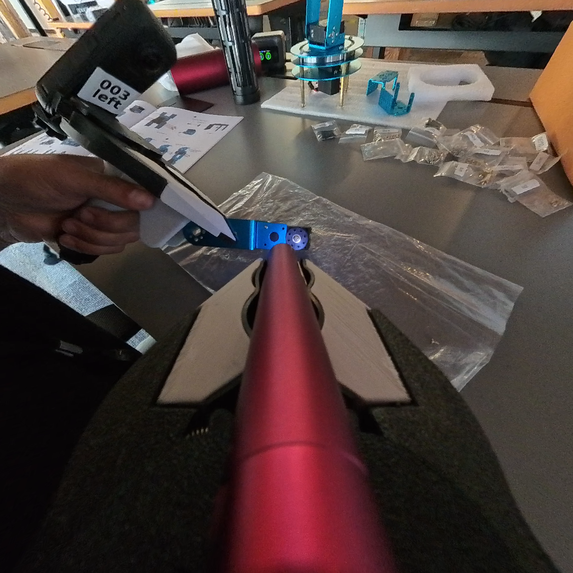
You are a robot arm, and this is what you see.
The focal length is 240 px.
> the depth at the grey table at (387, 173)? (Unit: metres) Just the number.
0.312
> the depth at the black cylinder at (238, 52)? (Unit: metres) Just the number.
0.430
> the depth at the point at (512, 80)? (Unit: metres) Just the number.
0.430
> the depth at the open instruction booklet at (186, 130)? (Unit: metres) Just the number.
0.445
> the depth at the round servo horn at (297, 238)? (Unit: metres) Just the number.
0.216
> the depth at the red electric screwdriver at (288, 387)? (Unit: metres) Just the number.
0.049
